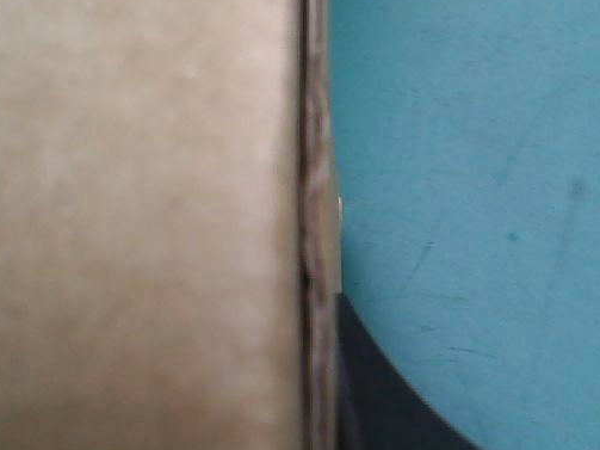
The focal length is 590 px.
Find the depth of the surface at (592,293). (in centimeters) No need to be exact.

Roughly 24 centimeters from the viewpoint.

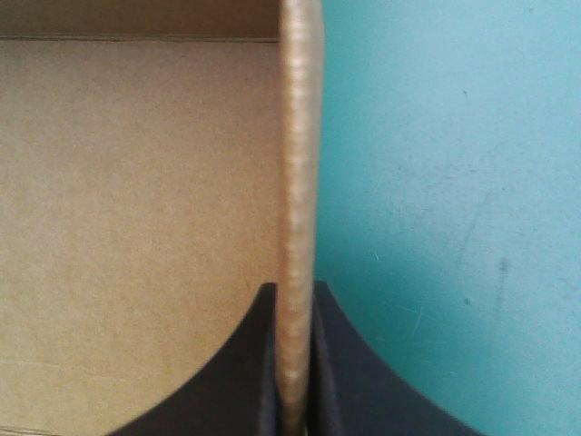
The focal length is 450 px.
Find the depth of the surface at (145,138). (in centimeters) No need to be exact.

Roughly 17 centimeters from the viewpoint.

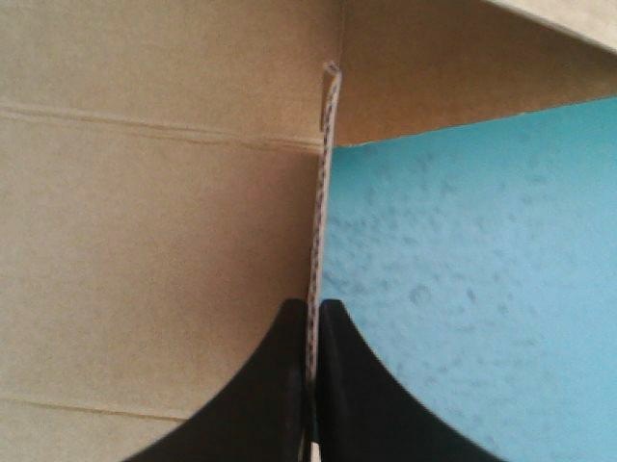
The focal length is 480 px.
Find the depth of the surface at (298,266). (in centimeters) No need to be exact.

Roughly 17 centimeters from the viewpoint.

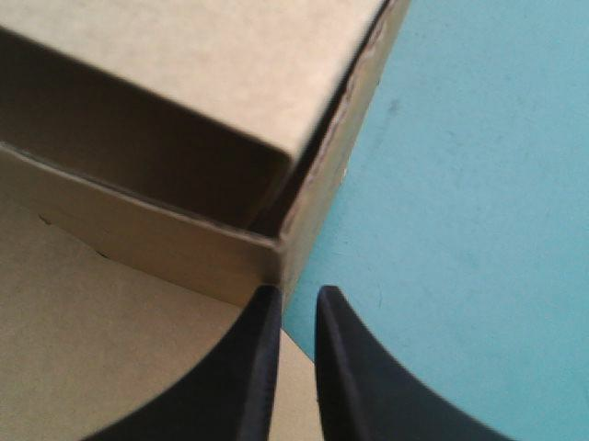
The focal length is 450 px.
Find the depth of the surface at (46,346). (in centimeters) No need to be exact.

Roughly 23 centimeters from the viewpoint.

